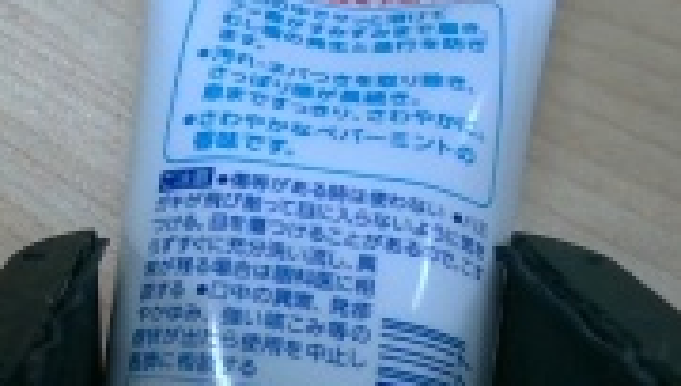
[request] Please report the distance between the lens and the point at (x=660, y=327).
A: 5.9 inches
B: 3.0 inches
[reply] B
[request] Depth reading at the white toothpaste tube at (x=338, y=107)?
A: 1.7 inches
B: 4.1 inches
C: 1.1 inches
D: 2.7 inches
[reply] B
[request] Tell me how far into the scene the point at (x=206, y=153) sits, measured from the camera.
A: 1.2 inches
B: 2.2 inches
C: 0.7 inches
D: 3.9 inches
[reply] D
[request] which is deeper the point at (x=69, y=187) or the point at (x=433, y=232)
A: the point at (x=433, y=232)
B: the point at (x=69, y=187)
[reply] B
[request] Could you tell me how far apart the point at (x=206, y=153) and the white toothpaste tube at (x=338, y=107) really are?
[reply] 0.7 inches.
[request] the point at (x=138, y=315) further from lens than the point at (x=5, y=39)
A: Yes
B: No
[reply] B
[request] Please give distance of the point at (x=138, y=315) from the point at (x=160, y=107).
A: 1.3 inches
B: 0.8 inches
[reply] A
